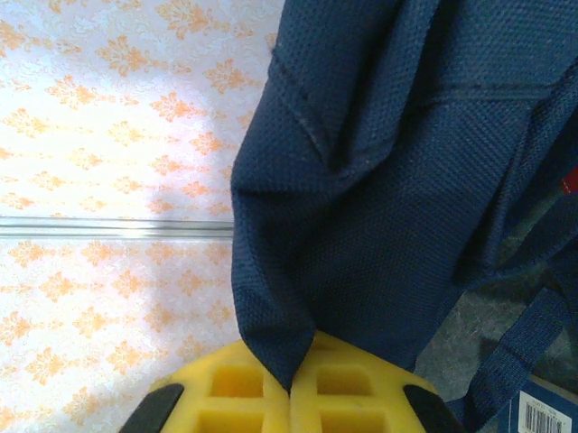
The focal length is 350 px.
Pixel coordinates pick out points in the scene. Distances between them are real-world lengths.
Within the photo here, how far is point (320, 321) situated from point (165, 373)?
0.686 meters

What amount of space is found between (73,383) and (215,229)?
0.395 m

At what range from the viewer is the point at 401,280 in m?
0.093

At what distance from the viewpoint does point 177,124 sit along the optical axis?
532 millimetres

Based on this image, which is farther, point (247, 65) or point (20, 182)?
point (20, 182)

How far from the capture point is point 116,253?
737 mm

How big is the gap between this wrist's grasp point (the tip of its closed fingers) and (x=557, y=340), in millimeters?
219

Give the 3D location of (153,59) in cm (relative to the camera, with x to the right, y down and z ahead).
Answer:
(-17.0, -18.8, 42.8)

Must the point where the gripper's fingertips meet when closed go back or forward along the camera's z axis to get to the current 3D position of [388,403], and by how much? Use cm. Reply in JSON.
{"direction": "back", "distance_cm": 3.5}

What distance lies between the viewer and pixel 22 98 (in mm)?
445

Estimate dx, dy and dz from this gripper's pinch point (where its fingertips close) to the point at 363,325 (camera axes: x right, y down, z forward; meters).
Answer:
(0.019, -0.004, 0.004)

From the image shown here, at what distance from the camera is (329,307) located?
0.093 meters

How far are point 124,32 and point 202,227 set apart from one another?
1.603 ft

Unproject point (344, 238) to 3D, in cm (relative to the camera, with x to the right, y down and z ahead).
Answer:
(1.2, 0.6, 8.5)

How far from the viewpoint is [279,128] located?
0.205 feet

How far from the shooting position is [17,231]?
672 millimetres

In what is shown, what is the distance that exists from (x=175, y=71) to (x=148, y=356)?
524 mm

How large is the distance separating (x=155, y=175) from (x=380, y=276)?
2.010 feet

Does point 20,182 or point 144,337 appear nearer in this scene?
point 20,182

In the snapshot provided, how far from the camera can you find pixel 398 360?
0.374ft

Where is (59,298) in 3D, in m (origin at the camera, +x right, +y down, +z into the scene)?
(-0.441, 0.160, 0.660)

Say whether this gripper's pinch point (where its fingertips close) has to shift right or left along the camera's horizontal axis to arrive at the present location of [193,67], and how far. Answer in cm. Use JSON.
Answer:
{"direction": "left", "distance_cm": 12.6}

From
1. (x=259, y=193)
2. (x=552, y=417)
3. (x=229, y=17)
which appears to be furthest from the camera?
(x=229, y=17)

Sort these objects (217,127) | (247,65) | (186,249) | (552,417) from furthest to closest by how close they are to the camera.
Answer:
(186,249)
(217,127)
(247,65)
(552,417)

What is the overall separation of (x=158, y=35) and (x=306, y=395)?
17.39 inches

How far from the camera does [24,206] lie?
2.135 ft
